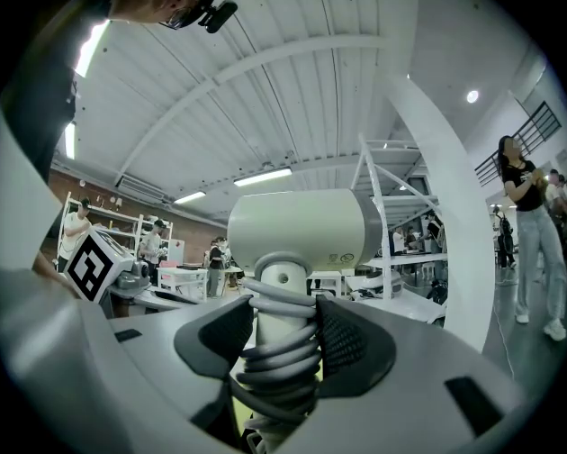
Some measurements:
Which one is less deep in the scene, the dryer at pixel (x=297, y=231) or point (x=259, y=116)? dryer at pixel (x=297, y=231)
For this photo, is point (x=326, y=177) or point (x=272, y=208) closer to the camera? point (x=272, y=208)
